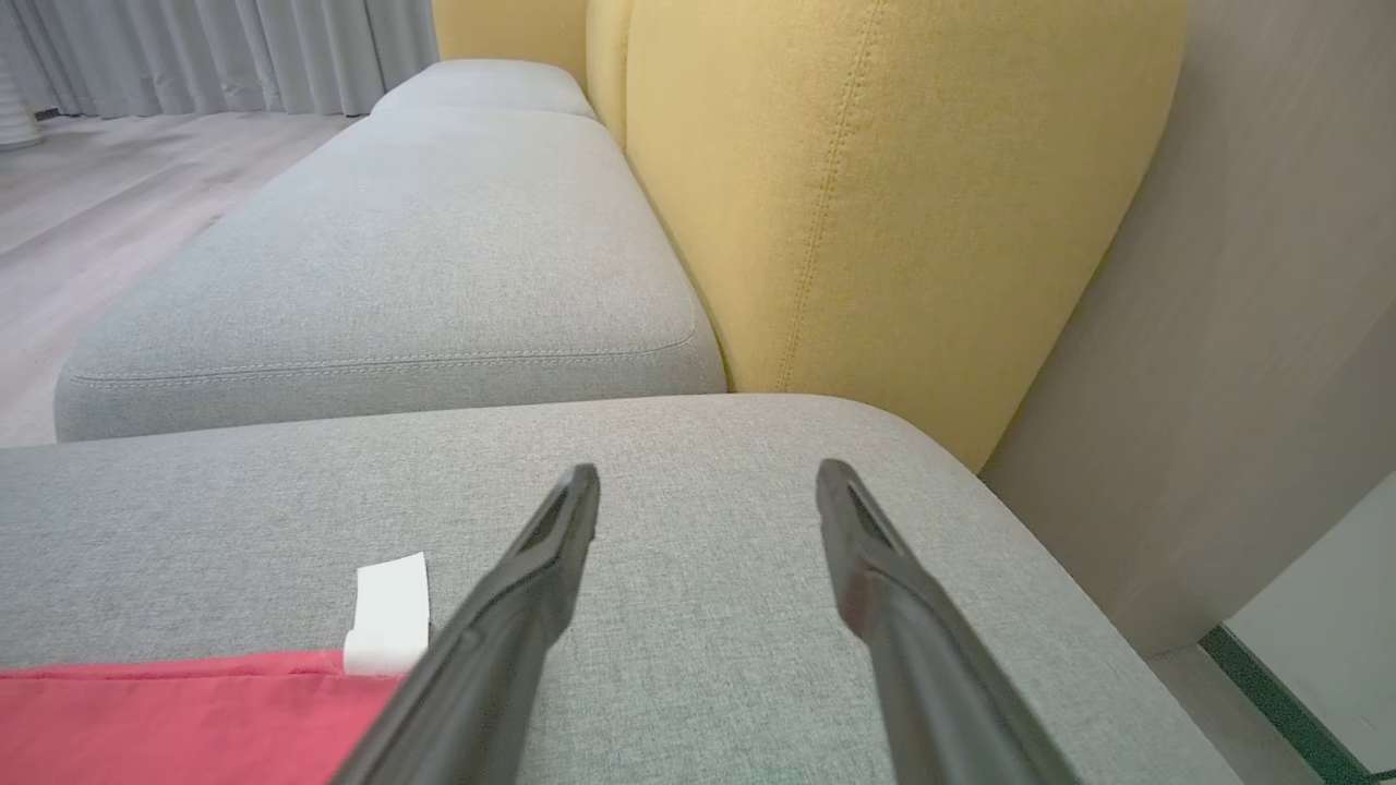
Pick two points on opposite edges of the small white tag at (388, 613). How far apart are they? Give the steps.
Actual span ~ 2.7 cm
Opposite edges: (356, 613), (429, 613)
Span in the image = 429 - 356 = 73 px
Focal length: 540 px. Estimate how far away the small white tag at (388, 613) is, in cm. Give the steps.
Distance = focal length * actual span / span in the image = 540 * 2.7 / 73 = 20.0 cm
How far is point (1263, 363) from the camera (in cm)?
37.5
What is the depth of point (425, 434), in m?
0.304
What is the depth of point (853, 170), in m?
0.375
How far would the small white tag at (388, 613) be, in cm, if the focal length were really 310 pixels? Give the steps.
Distance = focal length * actual span / span in the image = 310 * 2.7 / 73 = 11.5 cm
